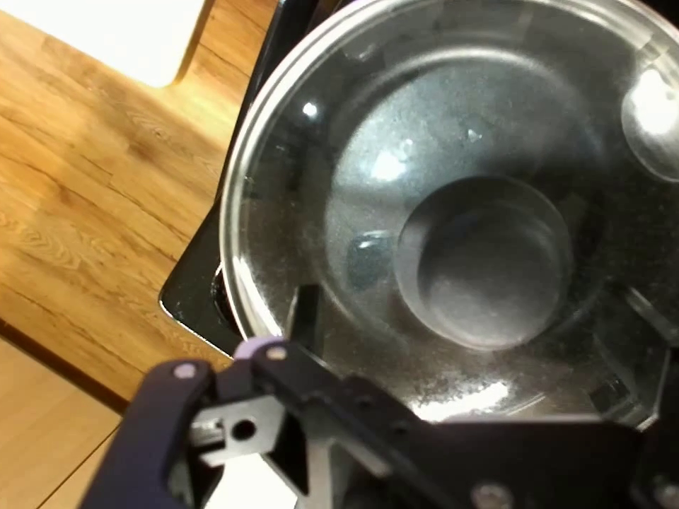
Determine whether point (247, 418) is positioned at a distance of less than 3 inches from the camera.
No.
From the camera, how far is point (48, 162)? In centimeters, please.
Maybe 125.0 centimeters.
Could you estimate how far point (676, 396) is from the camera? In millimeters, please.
Point (676, 396) sits about 92 millimeters away.
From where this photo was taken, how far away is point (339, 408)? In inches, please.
The camera is 3.5 inches from point (339, 408).
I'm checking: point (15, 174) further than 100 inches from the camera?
No.
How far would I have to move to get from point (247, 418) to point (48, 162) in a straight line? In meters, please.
About 1.336 meters.
